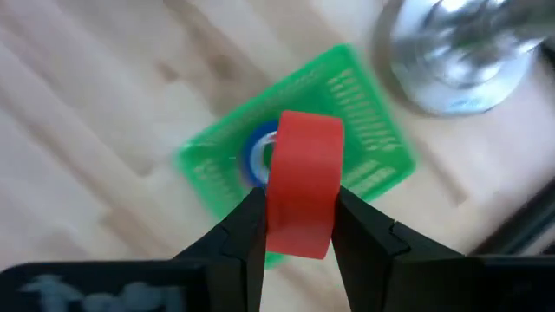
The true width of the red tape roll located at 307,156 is 0.02 m.
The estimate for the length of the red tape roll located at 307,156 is 0.05 m.
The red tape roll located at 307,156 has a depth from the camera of 0.10 m.
